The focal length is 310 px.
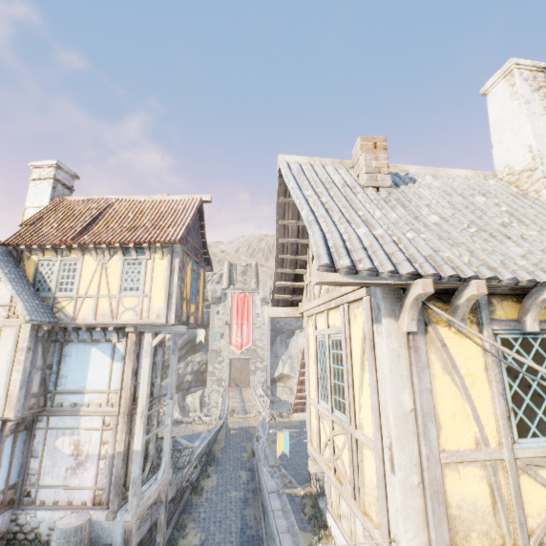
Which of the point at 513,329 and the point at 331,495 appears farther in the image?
the point at 331,495

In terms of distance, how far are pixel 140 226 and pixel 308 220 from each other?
399 inches

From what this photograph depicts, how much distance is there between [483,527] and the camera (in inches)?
132

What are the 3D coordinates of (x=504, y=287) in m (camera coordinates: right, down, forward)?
(2.86, 0.18, 3.74)

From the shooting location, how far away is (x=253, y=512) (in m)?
15.6

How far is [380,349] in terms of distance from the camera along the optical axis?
375cm

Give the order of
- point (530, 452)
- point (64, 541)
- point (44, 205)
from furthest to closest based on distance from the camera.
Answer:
point (44, 205), point (64, 541), point (530, 452)

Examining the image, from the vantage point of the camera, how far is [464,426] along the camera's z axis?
11.6ft

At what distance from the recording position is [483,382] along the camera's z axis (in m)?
3.69

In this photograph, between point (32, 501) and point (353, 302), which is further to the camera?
point (32, 501)

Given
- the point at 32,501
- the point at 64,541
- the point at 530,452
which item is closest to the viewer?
the point at 530,452

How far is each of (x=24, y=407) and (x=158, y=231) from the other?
7.30m

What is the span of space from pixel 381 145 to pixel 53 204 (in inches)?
577

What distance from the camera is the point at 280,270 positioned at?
7.31 meters

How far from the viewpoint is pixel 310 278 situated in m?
6.84

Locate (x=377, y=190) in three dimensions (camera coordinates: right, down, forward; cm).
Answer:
(193, -153, 555)

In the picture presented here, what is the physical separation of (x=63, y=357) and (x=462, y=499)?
12.8 m

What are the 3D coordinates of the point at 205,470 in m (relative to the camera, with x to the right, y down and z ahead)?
(-4.06, 11.89, 18.92)

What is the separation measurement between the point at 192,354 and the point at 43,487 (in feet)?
117

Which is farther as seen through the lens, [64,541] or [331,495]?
[331,495]

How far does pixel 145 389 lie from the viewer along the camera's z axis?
10987mm

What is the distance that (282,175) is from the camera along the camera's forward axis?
21.1 feet

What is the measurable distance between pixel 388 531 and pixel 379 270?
290cm
